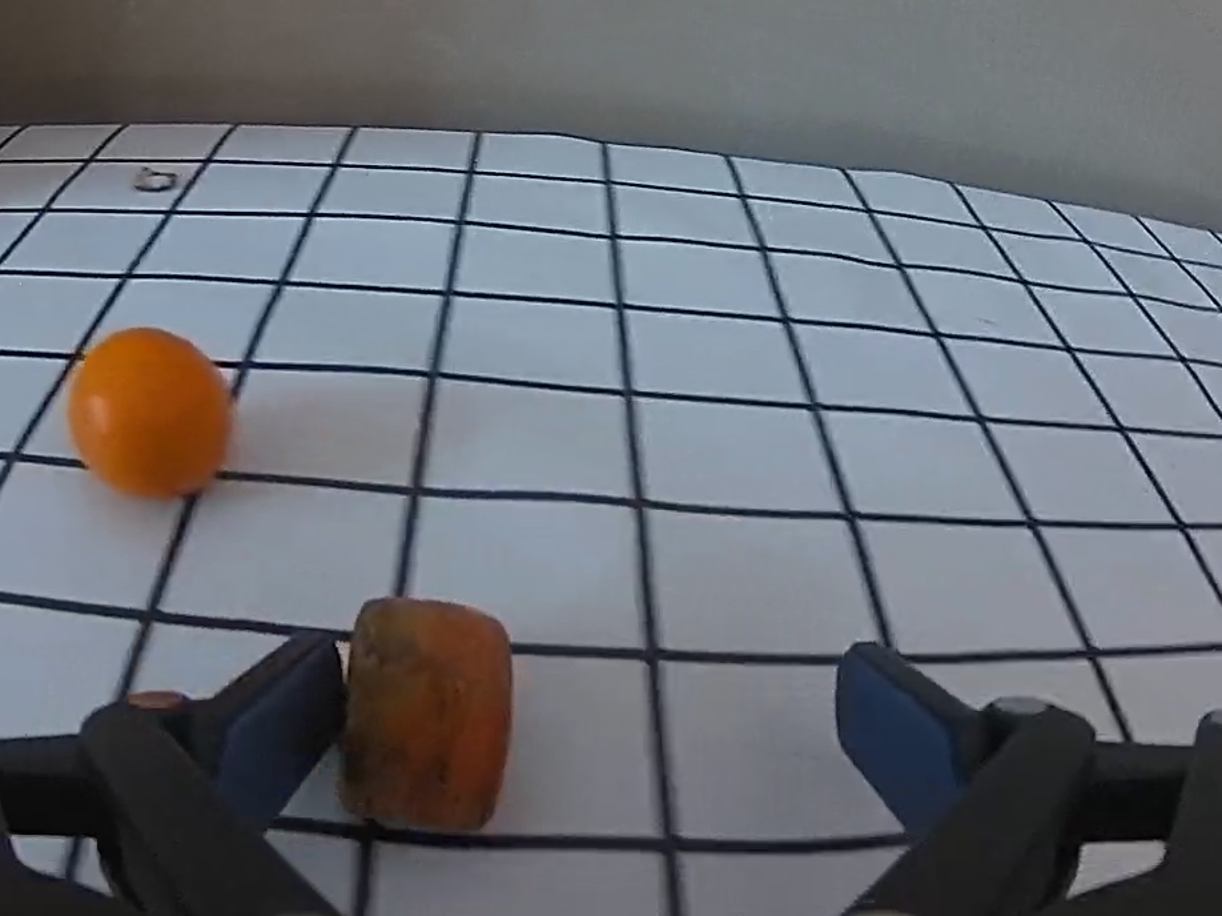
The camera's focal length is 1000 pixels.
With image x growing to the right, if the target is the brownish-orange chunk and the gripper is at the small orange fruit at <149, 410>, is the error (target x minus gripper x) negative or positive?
positive
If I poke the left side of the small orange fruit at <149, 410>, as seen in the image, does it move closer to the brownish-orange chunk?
yes
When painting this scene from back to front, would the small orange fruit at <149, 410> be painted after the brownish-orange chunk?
no
